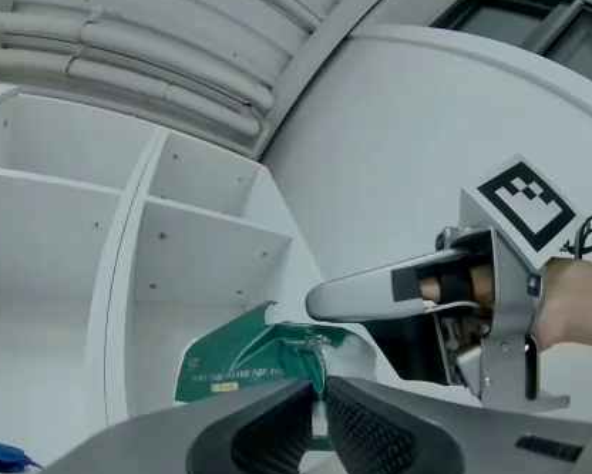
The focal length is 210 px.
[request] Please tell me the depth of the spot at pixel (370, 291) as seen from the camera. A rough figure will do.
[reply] I'd estimate 0.12 m.
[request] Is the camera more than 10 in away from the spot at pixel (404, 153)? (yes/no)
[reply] Yes
